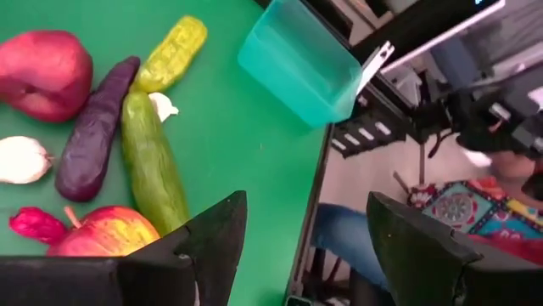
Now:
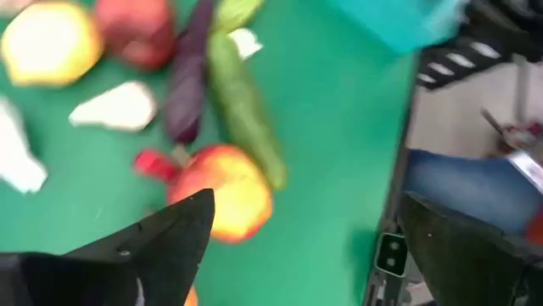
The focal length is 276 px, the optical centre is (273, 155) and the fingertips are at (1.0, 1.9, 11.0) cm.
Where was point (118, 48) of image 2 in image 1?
[16, 98]
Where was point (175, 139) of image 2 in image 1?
[67, 198]
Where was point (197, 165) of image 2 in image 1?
[87, 228]
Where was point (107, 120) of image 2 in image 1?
out of view
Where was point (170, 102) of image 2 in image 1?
[66, 159]
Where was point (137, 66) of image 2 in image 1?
[35, 119]
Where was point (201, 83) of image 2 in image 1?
[108, 142]
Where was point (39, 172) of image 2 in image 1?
out of view
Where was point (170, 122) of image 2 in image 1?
[63, 180]
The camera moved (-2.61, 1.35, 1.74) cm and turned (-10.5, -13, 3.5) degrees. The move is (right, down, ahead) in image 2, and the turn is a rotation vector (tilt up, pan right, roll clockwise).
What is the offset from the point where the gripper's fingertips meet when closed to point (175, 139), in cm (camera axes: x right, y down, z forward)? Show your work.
Same point in image 1: (67, 198)
Lens distortion: small
Without the rotation = (67, 198) rotated by (10.5, 13, -3.5) degrees = (155, 154)
Shift in x = 155 - 175 = -20 px
Pixels from centre = 155 - 273 = -118 px
Depth = (focal length * move right - pixels from centre * move ahead) / shift = (276 * (-2.61) - (-118) * 1.74) / (-20) = (-720.36 - (-205.32)) / (-20) = -515.04 / (-20) = 25.8 cm
Right of the camera = (x - centre x) * depth / focal length = (175 - 273) * 25.8 / 276 = -9.2 cm
Down from the camera = (y - centre y) * depth / focal length = (139 - 155) * 25.8 / 276 = -1.5 cm
From the fingertips = (right, down, depth) - fingertips = (-9.2, -1.5, 25.8) - (1.0, 1.9, 11.0) = (-10.2, -3.4, 14.8) cm
Between the fingers? no
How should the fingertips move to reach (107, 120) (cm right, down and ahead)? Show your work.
Same point in image 1: out of view, so can't triangulate
Estimated depth ~ 23.5 cm
Right of the camera ~ -14.4 cm
Down from the camera ~ -3.0 cm
From the fingertips = (right, down, depth) - fingertips = (-14.4, -3.0, 23.5) - (1.0, 1.9, 11.0) = (-15.4, -4.9, 12.5) cm
Between the fingers? no
